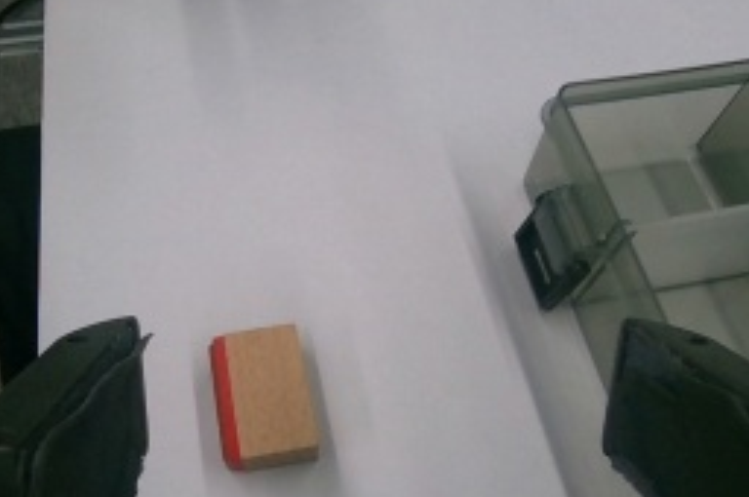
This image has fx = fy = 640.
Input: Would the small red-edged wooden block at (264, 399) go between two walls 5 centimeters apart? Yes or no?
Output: yes
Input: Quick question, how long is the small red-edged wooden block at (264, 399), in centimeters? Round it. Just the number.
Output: 3
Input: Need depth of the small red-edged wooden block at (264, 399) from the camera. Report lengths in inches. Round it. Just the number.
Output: 7
